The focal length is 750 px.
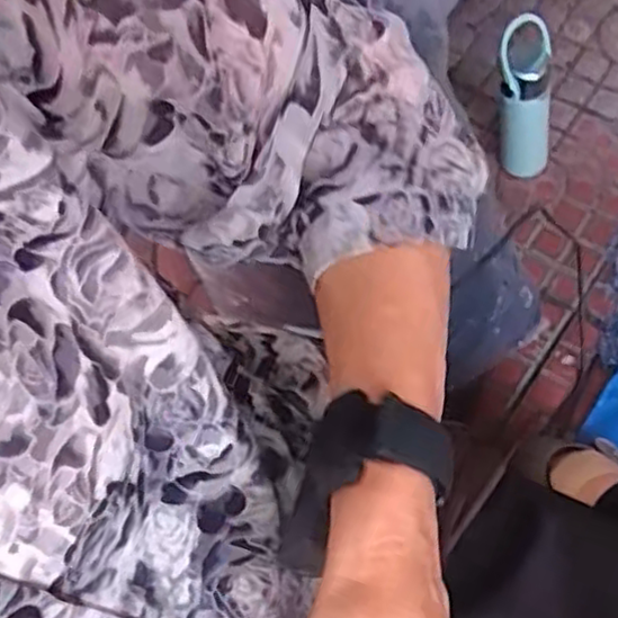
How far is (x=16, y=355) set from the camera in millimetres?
229

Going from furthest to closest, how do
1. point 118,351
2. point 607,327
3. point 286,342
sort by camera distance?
1. point 607,327
2. point 286,342
3. point 118,351

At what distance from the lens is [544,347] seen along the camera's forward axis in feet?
2.621

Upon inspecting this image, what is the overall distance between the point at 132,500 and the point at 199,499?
0.121 ft

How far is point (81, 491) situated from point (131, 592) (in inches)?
2.64

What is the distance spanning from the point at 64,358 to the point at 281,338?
0.176 m

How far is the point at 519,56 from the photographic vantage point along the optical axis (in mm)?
838

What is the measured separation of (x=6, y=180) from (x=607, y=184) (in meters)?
0.831

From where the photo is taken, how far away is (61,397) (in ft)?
0.783

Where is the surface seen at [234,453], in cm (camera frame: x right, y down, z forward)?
(-2.9, 5.8, 30.6)

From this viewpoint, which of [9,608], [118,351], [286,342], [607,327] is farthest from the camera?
[607,327]

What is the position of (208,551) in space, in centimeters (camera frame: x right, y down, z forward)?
(-4.1, 10.0, 31.2)

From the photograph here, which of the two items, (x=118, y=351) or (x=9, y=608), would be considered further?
(x=118, y=351)

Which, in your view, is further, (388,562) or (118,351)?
(118,351)

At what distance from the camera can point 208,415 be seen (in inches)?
11.56

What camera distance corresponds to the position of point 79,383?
24.7 centimetres

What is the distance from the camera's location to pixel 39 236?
0.780 feet

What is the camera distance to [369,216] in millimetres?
294

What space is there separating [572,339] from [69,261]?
65.6 cm

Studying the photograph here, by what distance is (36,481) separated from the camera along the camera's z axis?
9.23 inches

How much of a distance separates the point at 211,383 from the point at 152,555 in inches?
2.88

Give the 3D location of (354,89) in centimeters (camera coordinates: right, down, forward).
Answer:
(2.0, -7.8, 30.4)

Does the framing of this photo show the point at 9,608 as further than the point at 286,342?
No
